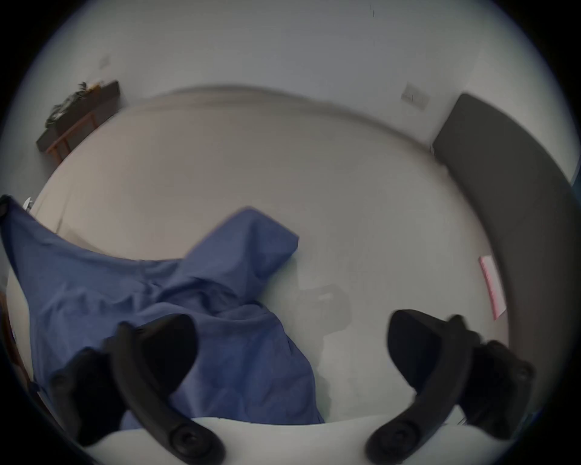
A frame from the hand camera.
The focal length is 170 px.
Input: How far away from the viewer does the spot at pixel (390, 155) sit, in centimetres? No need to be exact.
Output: Depth: 46 centimetres.
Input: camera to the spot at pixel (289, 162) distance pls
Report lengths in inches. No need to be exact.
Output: 13 inches from the camera.
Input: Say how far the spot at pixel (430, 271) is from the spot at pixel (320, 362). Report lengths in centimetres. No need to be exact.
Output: Around 25 centimetres, point to point.
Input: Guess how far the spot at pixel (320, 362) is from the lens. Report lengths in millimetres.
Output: The depth is 154 millimetres.
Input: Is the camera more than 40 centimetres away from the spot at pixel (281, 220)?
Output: no
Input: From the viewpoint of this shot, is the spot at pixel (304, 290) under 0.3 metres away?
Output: yes
